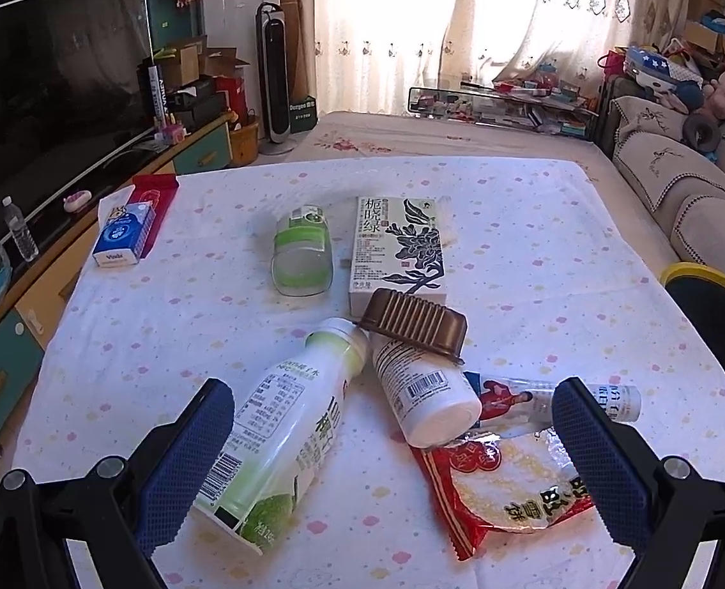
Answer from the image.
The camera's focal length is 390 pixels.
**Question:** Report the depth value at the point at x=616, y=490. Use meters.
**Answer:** Approximately 0.065 m.

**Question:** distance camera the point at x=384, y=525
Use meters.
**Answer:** Maybe 0.189 m.

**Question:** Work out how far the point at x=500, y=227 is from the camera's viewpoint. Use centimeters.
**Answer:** Its depth is about 39.3 cm.

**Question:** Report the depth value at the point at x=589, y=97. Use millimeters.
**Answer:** 2169 mm or so.

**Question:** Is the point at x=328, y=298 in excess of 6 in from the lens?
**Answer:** Yep

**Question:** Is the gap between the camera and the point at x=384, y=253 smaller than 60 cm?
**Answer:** Yep

